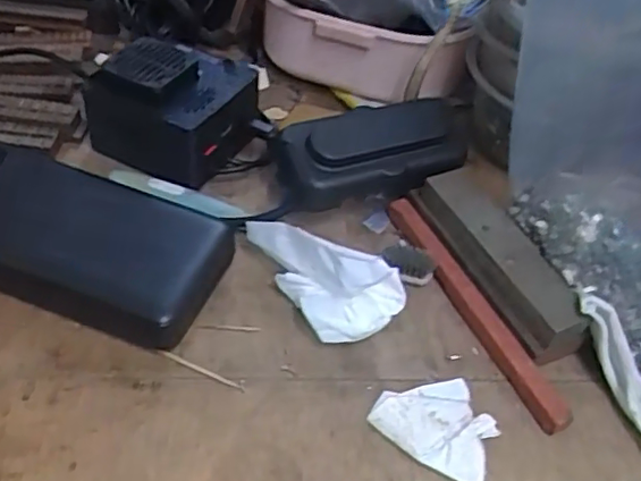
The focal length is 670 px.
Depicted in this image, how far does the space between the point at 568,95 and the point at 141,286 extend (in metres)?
0.23

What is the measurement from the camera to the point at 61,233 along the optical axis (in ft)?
1.06

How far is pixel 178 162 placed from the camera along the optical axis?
372 millimetres

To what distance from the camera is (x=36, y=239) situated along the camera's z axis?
316 mm

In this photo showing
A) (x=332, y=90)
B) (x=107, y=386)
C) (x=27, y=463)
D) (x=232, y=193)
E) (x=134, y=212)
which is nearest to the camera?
(x=27, y=463)

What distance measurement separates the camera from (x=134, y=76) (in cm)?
35.1

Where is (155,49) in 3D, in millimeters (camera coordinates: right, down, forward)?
(-93, -108, 377)

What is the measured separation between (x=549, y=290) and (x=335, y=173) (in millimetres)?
123

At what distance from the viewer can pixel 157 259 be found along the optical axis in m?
0.32

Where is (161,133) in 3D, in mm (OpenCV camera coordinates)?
(-87, -59, 367)

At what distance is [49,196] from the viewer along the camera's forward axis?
0.34 m

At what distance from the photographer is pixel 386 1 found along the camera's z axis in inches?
16.73

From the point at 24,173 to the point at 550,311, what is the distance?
0.894 feet

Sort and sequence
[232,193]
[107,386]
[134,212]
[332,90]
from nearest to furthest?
[107,386]
[134,212]
[232,193]
[332,90]

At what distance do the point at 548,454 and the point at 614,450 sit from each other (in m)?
0.03

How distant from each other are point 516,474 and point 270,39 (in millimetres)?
327

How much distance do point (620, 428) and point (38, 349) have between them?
26.9cm

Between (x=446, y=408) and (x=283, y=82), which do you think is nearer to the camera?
(x=446, y=408)

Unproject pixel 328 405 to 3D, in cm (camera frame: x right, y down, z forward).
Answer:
(0.4, 7.4, 30.1)

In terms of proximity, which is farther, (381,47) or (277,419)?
(381,47)

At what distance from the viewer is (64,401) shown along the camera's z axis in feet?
0.95

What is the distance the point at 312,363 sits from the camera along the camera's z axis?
1.029 ft
